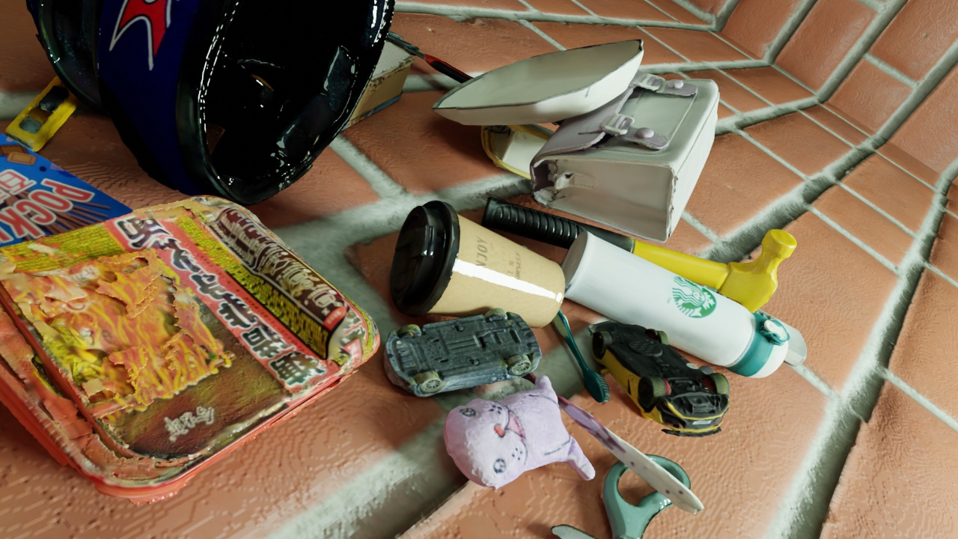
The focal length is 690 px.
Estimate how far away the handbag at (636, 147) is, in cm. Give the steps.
Edge pixels: (650, 74), (600, 224)
Physical span parallel to the image plane ≈ 16.0 cm
Span in the image = √((650 − 600)² + (224 − 74)²) = 158 px
Depth = focal length × physical span ÷ span in the image = 690 × 16.0 ÷ 158 = 69.9 cm
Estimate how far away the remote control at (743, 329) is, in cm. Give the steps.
Edge pixels: (682, 307), (804, 359)
Physical span parallel to the image plane ≈ 14.8 cm
Span in the image = √((804 − 682)² + (359 − 307)²) = 133 px
Depth = focal length × physical span ÷ span in the image = 690 × 14.8 ÷ 133 = 76.8 cm
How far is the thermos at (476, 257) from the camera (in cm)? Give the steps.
Edge pixels: (391, 262), (564, 279)
Physical span parallel to the image plane ≈ 14.1 cm
Span in the image = √((564 − 391)² + (279 − 262)²) = 174 px
Depth = focal length × physical span ÷ span in the image = 690 × 14.1 ÷ 174 = 55.9 cm
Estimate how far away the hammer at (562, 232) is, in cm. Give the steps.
Edge pixels: (482, 218), (793, 252)
Physical span parallel to the image plane ≈ 31.6 cm
Span in the image = √((793 − 482)² + (252 − 218)²) = 313 px
Depth = focal length × physical span ÷ span in the image = 690 × 31.6 ÷ 313 = 69.7 cm
